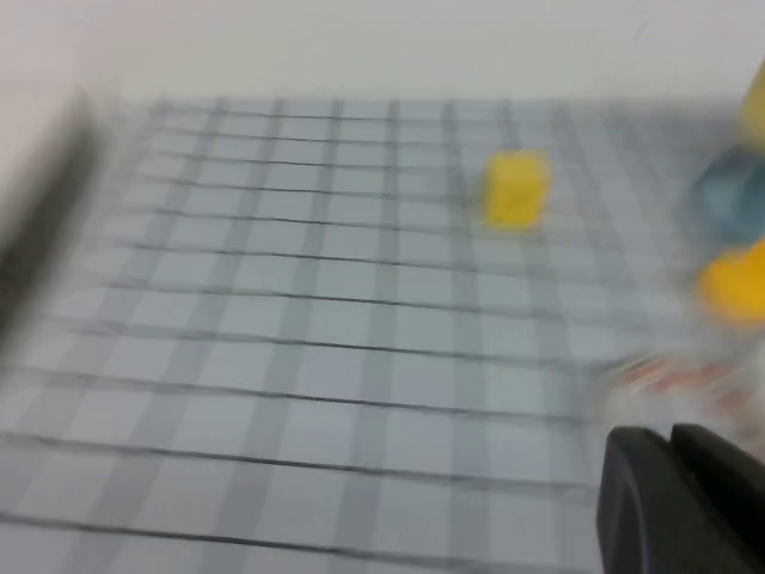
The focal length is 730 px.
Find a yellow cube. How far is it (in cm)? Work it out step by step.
Location: (516, 187)
Opposite edges: (515, 151), (515, 227)
Span in pixels = 227 − 151 = 76 px
Physical span ≈ 5.3 cm
Distance = focal length × physical span / span in pixels = 730 × 5.3 / 76 = 50.9 cm
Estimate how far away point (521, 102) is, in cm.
65.6
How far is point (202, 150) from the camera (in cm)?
56.4
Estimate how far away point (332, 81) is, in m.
0.633
